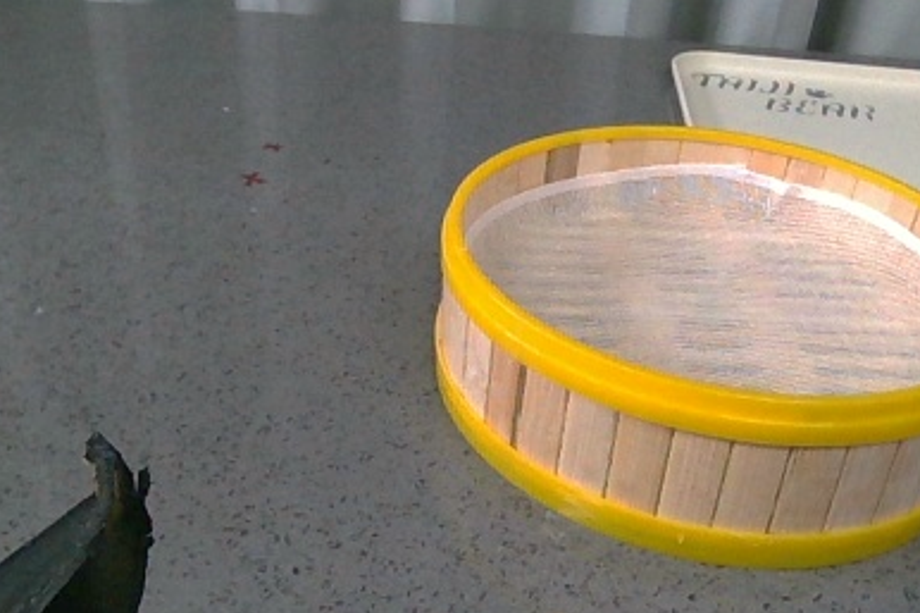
Prompt: So how far away from us is the basket seen at (x=809, y=454) in this picture?
Response: 29cm

Prompt: Does the basket seen at (x=809, y=454) lie left or right of the jaws?
Response: right

